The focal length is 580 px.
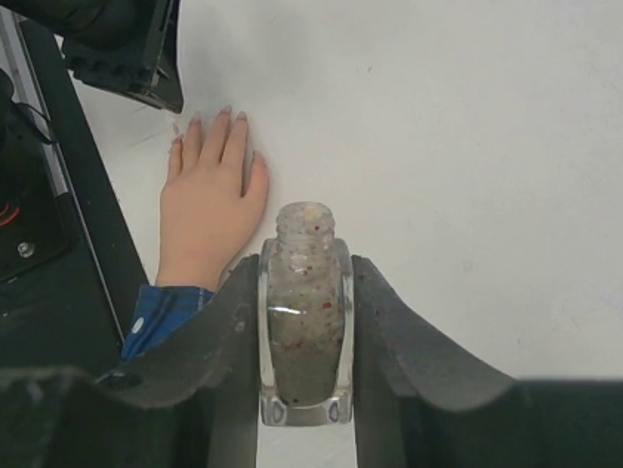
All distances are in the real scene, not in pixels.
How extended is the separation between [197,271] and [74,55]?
184mm

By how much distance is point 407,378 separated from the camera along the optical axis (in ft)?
0.25

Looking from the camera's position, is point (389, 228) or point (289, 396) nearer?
point (289, 396)

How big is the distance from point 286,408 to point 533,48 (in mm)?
531

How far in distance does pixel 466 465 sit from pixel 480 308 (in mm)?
410

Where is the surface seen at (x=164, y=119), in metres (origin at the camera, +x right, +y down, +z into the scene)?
(-0.145, -0.114, 0.568)

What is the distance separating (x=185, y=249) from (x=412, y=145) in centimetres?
22.1

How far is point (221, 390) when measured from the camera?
78 mm

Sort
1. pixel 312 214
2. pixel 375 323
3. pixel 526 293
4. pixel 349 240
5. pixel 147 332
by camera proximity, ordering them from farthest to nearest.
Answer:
pixel 349 240, pixel 526 293, pixel 147 332, pixel 312 214, pixel 375 323

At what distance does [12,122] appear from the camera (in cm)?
50.0

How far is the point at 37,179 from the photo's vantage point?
532 millimetres

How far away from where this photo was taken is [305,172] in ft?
1.70

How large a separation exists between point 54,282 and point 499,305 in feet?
1.19

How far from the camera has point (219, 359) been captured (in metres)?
0.09

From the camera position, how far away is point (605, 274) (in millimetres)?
436

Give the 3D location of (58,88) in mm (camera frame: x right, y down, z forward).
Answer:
(-274, -158, 616)

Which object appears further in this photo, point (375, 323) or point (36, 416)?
point (375, 323)

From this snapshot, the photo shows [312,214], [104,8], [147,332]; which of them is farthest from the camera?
[147,332]

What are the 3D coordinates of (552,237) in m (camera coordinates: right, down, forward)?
(0.191, 0.003, 0.457)

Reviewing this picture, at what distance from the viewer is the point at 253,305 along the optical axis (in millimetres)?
114

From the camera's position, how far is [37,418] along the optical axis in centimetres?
3.6

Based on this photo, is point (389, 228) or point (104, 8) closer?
point (104, 8)

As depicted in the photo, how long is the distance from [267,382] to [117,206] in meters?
0.44
